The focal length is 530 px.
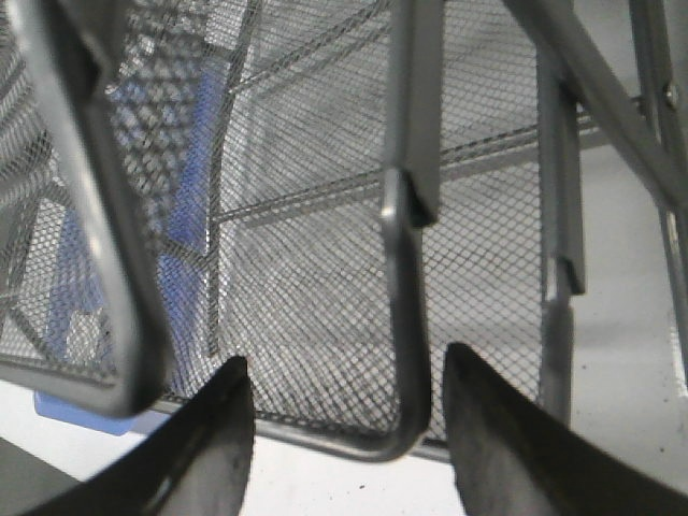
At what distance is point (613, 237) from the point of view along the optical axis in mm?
189

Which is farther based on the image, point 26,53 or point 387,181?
point 387,181

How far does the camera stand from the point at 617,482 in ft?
0.209

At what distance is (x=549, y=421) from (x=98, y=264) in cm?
6.7

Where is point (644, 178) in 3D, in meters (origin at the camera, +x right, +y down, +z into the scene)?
(0.090, -0.020, 0.158)

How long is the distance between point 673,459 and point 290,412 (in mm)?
118

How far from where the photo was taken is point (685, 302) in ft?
0.527

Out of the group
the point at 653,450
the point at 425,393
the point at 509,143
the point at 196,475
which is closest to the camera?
the point at 196,475

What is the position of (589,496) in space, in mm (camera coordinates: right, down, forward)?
(28, 29, 61)

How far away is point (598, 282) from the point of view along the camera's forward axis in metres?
0.190

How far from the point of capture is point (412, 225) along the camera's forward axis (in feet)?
0.287

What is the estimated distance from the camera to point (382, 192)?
90 millimetres

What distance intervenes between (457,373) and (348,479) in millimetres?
178

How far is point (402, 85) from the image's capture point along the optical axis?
9.0 centimetres

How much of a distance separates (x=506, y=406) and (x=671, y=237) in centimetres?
11.5

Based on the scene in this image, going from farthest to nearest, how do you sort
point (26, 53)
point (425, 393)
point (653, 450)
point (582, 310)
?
point (582, 310) > point (653, 450) > point (425, 393) > point (26, 53)

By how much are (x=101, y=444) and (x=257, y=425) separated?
1.225ft

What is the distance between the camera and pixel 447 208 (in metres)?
0.234

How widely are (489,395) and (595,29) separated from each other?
0.174 metres

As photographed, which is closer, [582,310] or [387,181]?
[387,181]

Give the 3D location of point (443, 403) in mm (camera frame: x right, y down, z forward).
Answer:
(21, 33, 111)

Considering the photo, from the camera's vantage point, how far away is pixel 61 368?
0.103m

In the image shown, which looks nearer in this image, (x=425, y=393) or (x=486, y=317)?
(x=425, y=393)
